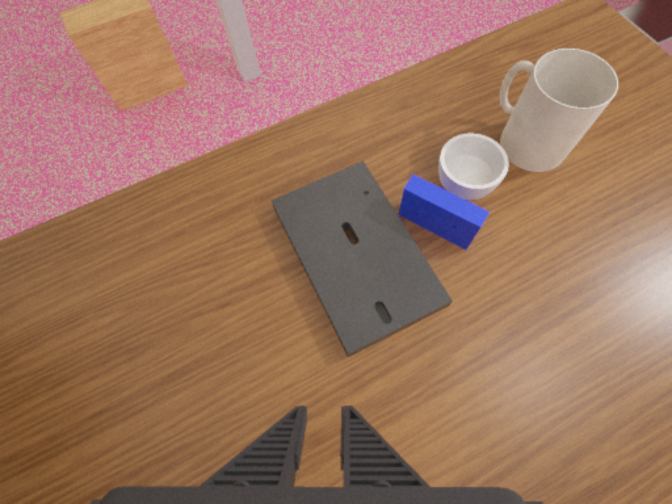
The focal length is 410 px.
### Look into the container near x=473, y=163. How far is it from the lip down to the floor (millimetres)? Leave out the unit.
33

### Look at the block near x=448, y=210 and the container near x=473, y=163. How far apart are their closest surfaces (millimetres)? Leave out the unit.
35

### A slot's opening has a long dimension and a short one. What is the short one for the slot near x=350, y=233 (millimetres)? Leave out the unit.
11

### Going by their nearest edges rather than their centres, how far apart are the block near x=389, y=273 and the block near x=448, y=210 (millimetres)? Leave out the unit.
8

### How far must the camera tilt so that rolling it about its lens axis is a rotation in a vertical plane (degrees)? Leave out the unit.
66

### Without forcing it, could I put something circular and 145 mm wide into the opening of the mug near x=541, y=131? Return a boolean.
false

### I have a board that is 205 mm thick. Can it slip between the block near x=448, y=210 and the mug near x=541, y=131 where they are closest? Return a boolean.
false

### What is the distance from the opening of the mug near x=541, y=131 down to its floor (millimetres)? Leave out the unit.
113

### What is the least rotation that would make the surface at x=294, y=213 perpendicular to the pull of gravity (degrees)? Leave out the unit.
0

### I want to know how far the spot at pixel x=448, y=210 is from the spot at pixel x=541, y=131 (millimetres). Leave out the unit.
155

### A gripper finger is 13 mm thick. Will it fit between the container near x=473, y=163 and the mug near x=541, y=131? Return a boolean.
true

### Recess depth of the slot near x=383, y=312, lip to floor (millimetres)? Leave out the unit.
12

